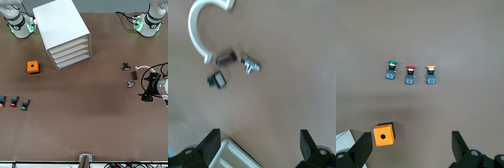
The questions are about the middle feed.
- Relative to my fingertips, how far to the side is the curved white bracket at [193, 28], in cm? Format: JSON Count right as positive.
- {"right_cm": -20.4}
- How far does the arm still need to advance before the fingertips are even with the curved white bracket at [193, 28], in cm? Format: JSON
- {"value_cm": 23.4}
